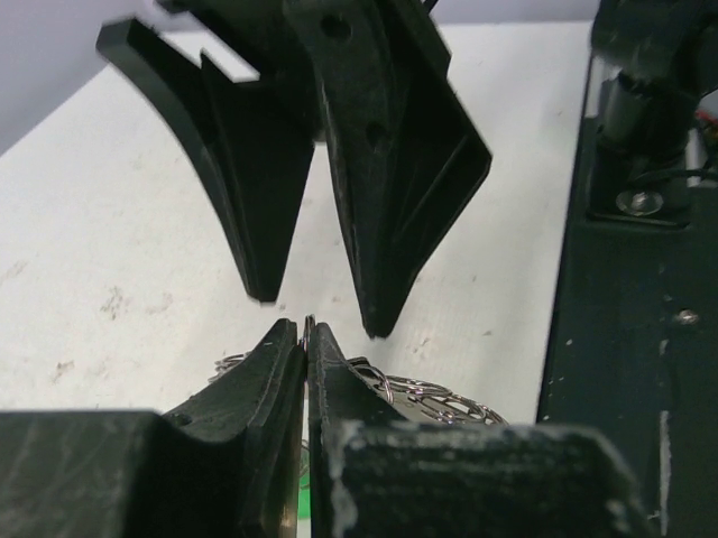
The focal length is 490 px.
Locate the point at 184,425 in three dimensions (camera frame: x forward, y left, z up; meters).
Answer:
(0.068, 0.025, -0.023)

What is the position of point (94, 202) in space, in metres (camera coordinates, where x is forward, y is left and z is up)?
(0.518, 0.295, 0.075)

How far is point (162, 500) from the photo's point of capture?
38mm

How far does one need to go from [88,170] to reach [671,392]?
608mm

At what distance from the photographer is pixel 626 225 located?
1.277ft

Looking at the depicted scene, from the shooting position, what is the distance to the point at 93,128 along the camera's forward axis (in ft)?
2.066

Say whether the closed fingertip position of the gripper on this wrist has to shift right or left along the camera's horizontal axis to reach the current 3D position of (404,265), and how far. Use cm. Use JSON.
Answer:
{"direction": "right", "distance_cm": 3.3}

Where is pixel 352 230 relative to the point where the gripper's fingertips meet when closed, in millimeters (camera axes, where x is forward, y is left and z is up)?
(16, -14, 32)

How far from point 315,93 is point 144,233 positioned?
0.353 m

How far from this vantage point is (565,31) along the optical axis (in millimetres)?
601

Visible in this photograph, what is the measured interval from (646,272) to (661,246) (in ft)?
0.097

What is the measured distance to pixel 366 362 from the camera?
34.2 centimetres

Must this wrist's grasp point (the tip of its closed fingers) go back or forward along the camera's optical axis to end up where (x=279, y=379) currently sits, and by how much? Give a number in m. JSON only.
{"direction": "back", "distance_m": 0.053}

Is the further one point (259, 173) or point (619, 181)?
point (619, 181)

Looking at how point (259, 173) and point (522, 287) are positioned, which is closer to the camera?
point (259, 173)

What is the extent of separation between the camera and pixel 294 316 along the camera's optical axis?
0.377 m

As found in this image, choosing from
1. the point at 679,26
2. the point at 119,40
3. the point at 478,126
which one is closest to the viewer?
the point at 119,40

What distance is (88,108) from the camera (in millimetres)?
673

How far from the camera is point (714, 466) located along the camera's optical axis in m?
0.273

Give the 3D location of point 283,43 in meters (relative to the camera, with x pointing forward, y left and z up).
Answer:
(0.156, 0.025, 0.073)

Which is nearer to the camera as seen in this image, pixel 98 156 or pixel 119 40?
pixel 119 40

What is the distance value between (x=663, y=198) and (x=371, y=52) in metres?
0.359

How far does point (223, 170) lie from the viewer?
18.3cm

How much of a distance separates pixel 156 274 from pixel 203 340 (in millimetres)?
98

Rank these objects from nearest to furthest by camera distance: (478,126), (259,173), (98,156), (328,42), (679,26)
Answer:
(328,42)
(259,173)
(679,26)
(478,126)
(98,156)

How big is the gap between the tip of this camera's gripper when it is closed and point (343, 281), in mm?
247

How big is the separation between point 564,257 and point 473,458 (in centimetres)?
37.9
